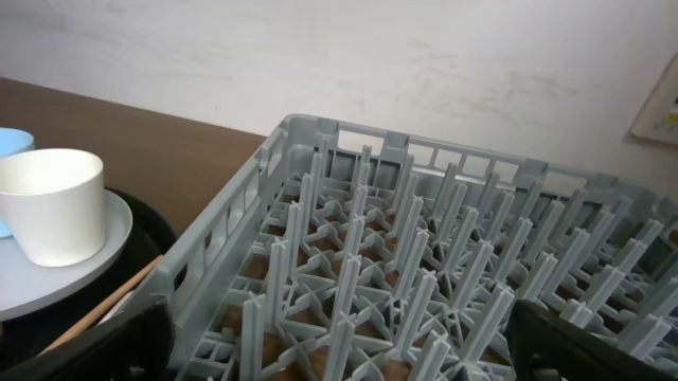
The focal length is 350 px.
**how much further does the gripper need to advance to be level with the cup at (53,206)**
Approximately 15.2 cm

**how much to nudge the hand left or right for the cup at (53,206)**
21.1 cm left

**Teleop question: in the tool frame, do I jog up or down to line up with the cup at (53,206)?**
Down

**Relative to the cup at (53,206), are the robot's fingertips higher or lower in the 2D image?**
Lower

